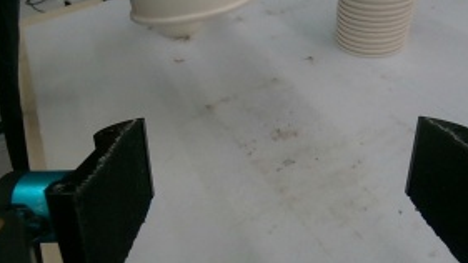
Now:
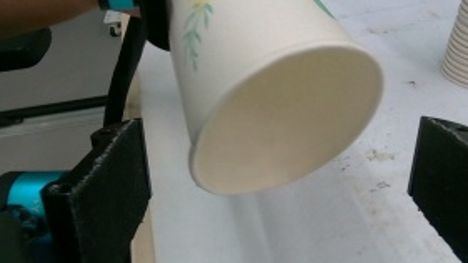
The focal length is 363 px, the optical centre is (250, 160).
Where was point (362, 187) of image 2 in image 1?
[269, 167]
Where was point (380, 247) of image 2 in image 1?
[289, 222]
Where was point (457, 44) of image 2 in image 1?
[343, 15]
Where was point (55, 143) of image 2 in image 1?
out of view
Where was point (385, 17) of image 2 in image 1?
out of view
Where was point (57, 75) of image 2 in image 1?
out of view
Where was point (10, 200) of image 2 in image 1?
on the gripper
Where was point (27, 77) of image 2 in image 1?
out of view
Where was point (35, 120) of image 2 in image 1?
out of view
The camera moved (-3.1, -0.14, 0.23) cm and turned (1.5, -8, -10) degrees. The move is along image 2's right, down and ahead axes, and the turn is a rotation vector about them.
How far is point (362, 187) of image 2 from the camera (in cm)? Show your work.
In image 1: (269, 167)
Lens distortion: small
Without the rotation = (269, 167) rotated by (-1.5, 8, 10) degrees = (318, 184)
Parallax in x = 318 - 362 = -44 px
Pixels from centre = 318 - 250 = 68 px
Depth = (focal length * move right - pixels from centre * move ahead) / parallax = (363 * (-3.1) - 68 * 0.23) / (-44) = (-1125.3 - 15.64) / (-44) = -1140.94 / (-44) = 25.9 cm
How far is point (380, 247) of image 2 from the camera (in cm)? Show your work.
In image 1: (289, 222)
Lens distortion: small
Without the rotation = (289, 222) rotated by (-1.5, 8, 10) degrees = (329, 244)
Parallax in x = 329 - 380 = -51 px
Pixels from centre = 329 - 250 = 79 px
Depth = (focal length * move right - pixels from centre * move ahead) / parallax = (363 * (-3.1) - 79 * 0.23) / (-51) = (-1125.3 - 18.17) / (-51) = -1143.47 / (-51) = 22.4 cm
